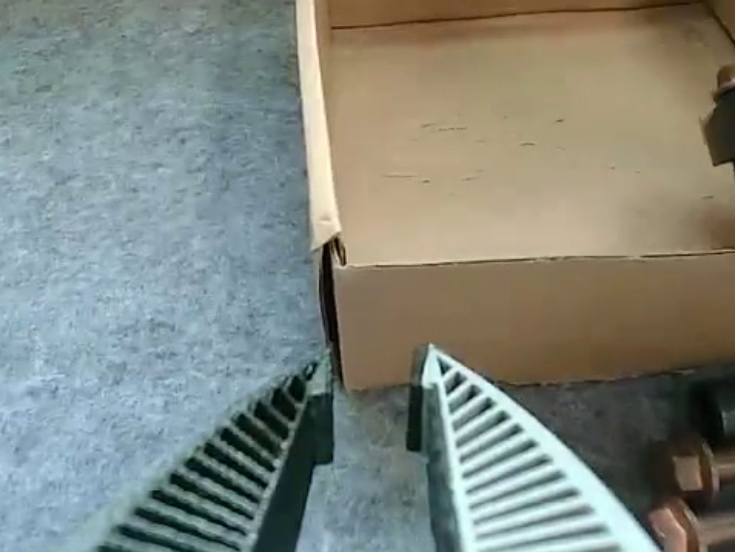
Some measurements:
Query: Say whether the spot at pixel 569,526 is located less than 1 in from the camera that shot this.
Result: Nope
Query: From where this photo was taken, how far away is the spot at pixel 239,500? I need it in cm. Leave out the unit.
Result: 9.2
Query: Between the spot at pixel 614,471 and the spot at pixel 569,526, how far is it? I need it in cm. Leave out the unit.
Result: 11.1
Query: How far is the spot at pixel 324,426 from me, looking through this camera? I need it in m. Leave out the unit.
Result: 0.120
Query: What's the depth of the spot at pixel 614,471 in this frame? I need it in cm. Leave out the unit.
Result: 18.5
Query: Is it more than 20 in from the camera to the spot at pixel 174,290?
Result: Nope
